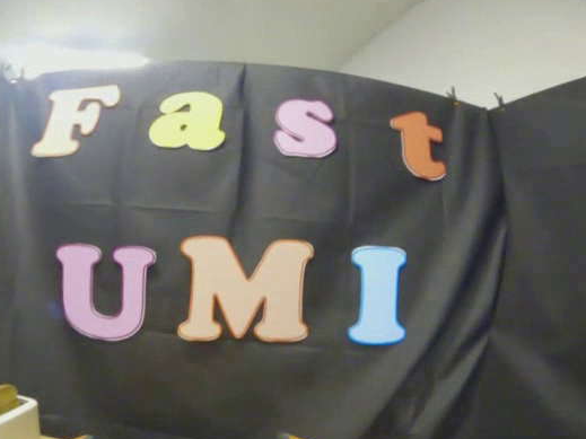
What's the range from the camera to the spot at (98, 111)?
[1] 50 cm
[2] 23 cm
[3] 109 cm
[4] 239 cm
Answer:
3
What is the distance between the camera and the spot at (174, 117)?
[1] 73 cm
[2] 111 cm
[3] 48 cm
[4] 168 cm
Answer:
2
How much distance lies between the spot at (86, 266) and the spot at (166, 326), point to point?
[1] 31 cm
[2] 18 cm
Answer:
1
